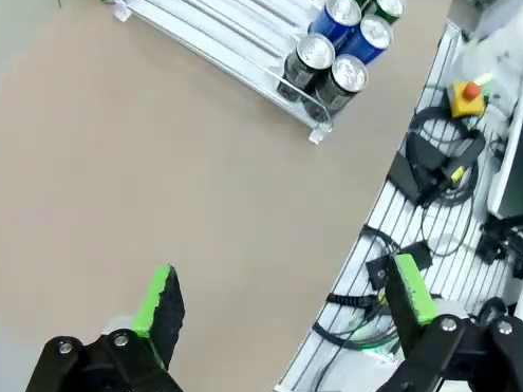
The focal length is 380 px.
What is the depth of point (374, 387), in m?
0.506
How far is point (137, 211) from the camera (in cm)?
49.6
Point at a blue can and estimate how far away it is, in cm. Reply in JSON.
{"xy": [338, 17], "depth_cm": 47.2}
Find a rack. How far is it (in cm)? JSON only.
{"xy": [221, 6], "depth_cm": 59.3}
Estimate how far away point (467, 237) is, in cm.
77.6
